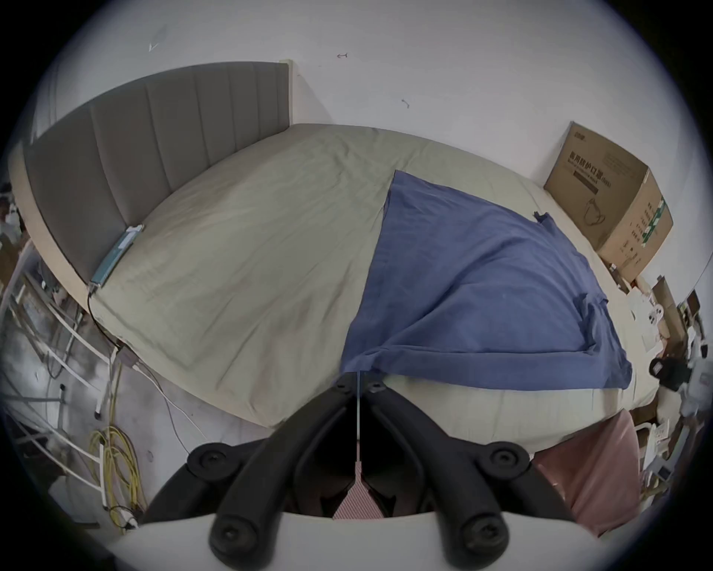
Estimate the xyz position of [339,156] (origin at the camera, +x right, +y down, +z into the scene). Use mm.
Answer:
(-49, -359, 513)

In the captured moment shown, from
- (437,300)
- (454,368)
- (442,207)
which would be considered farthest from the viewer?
(442,207)

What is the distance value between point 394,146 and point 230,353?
779mm

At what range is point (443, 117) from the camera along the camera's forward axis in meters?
0.767

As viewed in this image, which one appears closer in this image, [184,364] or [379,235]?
[184,364]

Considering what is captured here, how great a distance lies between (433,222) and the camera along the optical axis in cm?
34.3

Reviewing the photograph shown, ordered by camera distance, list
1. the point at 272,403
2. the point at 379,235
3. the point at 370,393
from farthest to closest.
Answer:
the point at 379,235
the point at 272,403
the point at 370,393

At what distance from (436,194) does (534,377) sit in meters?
0.382

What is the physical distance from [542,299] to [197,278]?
0.508m

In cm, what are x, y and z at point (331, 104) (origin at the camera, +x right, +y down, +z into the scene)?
(-12.9, -92.5, 80.7)

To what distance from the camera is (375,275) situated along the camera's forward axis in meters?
0.255

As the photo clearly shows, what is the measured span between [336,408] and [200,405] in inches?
6.54

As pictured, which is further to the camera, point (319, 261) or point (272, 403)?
point (319, 261)

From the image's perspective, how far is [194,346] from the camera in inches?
6.77

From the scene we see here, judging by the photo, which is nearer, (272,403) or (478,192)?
(272,403)

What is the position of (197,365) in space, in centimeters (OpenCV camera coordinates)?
(-15.8, 7.8, 16.1)

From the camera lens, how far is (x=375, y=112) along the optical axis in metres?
0.816

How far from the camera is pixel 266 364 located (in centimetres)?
17.5

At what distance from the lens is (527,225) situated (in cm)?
41.3

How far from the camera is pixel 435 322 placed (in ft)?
0.682

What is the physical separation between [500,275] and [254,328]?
0.339 meters

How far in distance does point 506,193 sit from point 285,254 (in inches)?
27.99

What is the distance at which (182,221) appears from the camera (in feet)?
0.981
